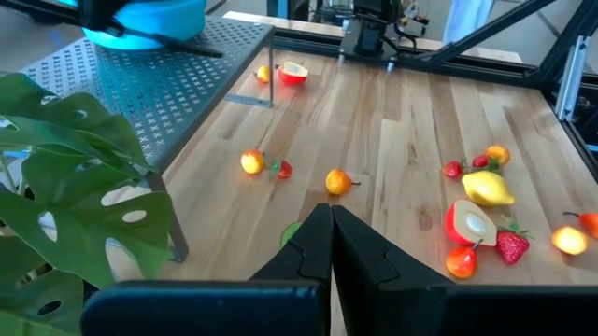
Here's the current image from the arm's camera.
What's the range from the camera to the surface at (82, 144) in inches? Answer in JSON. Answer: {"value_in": 6.0}
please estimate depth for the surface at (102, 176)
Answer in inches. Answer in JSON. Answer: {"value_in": 6.5}
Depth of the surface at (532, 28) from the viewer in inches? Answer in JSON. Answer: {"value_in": 113.9}
